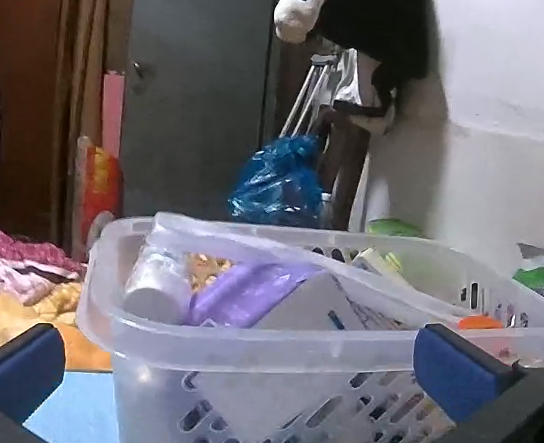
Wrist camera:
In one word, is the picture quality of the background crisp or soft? Soft
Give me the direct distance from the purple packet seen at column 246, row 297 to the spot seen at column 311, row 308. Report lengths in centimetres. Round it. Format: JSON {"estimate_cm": 4}
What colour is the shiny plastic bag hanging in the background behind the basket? The shiny plastic bag is blue.
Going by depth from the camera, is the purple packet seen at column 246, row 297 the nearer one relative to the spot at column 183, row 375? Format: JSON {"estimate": false}
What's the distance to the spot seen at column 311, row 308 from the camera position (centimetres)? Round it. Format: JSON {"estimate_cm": 29}
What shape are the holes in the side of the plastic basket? The holes are elongated, slanted slots with rounded ends.
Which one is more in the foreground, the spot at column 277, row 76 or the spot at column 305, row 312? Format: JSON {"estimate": "spot at column 305, row 312"}
